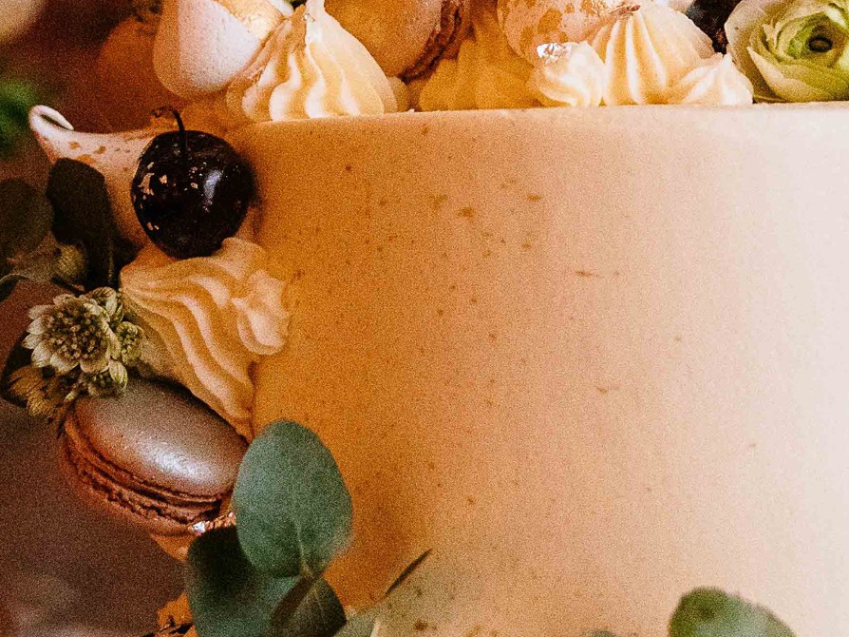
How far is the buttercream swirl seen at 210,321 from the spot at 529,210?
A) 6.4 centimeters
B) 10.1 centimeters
B
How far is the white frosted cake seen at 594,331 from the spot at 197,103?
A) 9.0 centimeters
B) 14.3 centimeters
B
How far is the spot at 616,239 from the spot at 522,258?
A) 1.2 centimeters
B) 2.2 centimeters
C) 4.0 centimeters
B
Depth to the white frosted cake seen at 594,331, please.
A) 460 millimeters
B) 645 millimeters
B
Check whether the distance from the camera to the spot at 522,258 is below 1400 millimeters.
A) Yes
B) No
A
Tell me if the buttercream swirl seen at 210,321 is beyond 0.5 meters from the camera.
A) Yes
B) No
A
